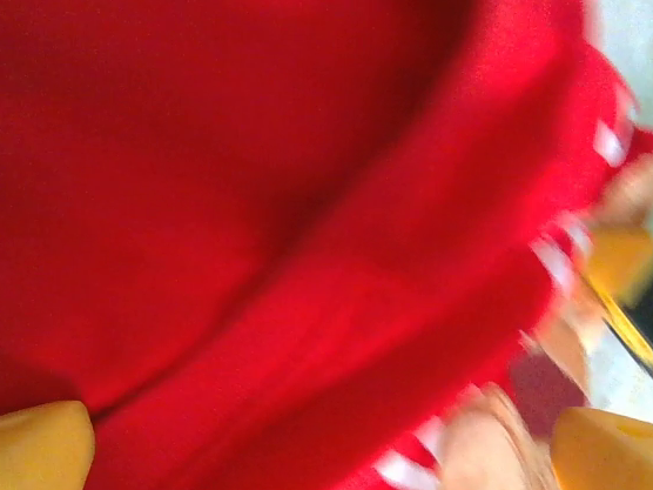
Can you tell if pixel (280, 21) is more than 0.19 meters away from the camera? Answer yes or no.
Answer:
no
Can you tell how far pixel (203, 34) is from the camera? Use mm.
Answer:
Pixel (203, 34) sits about 97 millimeters away.
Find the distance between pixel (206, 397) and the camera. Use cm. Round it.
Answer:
Roughly 11 centimeters.
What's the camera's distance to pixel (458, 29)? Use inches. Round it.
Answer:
About 5 inches.
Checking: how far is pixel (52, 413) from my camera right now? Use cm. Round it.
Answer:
Maybe 8 centimeters.
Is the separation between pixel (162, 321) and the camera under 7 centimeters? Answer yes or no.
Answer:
no
